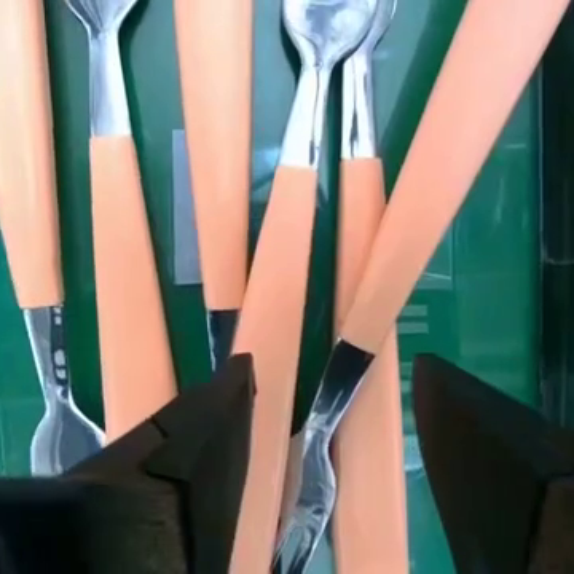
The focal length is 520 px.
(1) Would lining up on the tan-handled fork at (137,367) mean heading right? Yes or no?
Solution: No.
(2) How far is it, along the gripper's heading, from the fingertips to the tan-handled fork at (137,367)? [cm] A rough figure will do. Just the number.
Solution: 1
